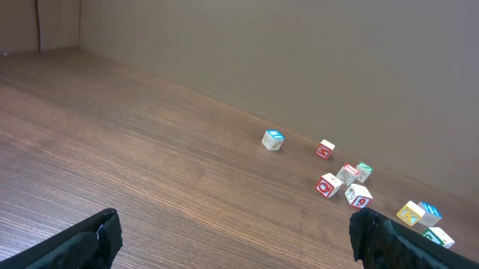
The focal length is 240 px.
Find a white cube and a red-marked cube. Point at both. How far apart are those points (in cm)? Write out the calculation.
White cube: pixel (358, 195), depth ≈ 42.3 cm
Red-marked cube: pixel (328, 185), depth ≈ 42.5 cm
Difference in the image plane ≈ 5.5 cm
Depth difference = 42.5 − 42.3 = 0.2 cm
Straight-line distance = √(difference in the image plane² + depth difference²) = √(5.5² + 0.2²) = 5.5 cm
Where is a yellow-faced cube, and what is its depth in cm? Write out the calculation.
Location: (412, 212)
Edges: (404, 220), (418, 206)
Span in pixels = √((418 − 404)² + (220 − 206)²) = 20 px
Real span ≈ 3.7 cm
Distance = focal length × real span / span in pixels = 240 × 3.7 / 20 = 44.4 cm
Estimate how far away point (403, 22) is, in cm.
49.1
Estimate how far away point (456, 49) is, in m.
0.494
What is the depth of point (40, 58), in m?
0.512
